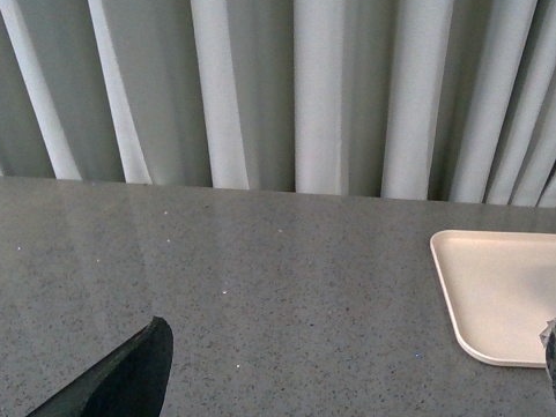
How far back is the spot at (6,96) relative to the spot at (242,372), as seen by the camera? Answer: 33.7 cm
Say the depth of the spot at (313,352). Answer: 40.7 cm
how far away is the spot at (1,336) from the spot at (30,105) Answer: 41.0 cm
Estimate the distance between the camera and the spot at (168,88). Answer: 67.4 cm
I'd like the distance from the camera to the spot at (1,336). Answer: 44.2 cm
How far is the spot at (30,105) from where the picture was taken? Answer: 72.6 cm
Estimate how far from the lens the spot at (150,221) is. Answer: 63.8 cm
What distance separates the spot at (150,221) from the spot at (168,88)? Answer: 19.1 cm
